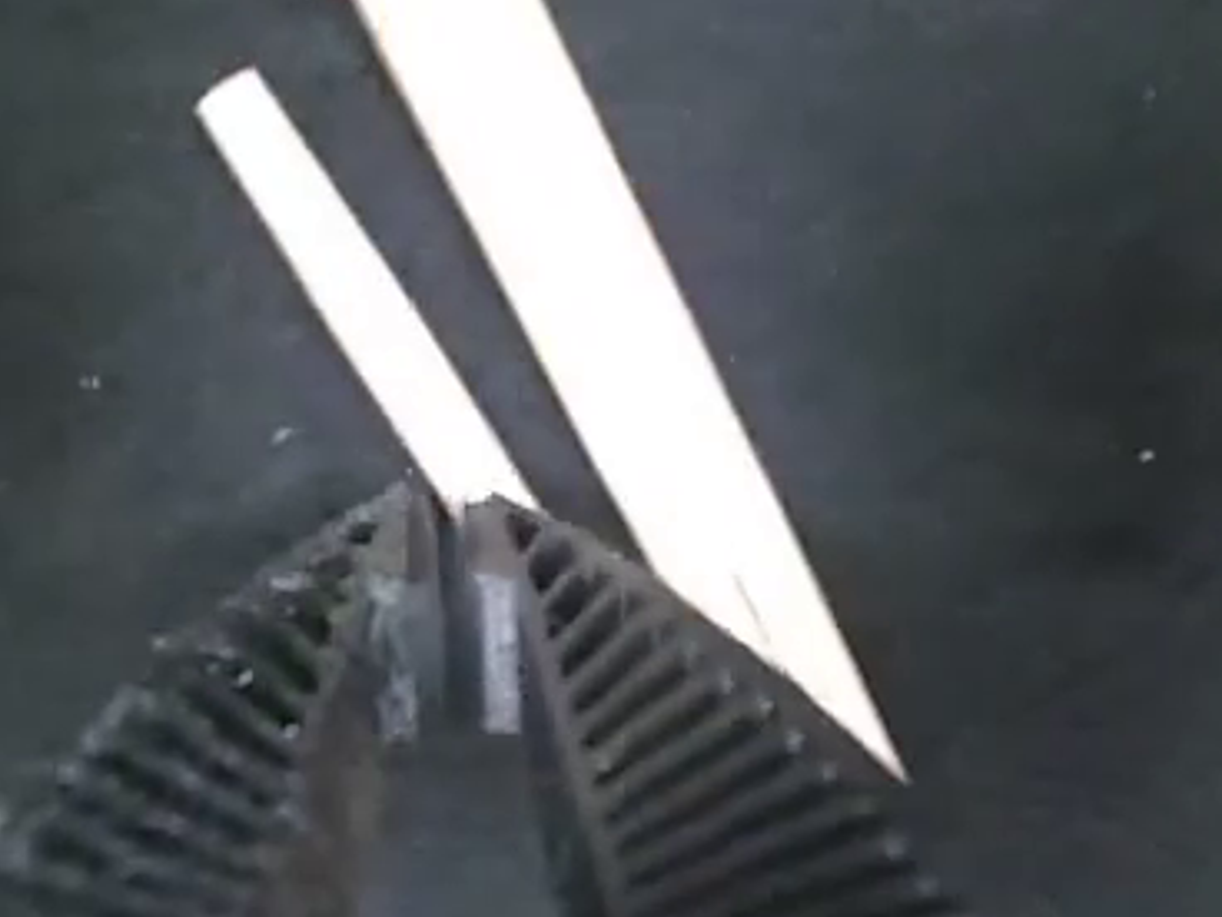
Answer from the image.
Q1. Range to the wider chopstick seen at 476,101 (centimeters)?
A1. 12.4

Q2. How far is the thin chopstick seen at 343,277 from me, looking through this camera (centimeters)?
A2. 13.1

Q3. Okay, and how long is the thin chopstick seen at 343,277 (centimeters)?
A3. 4.4

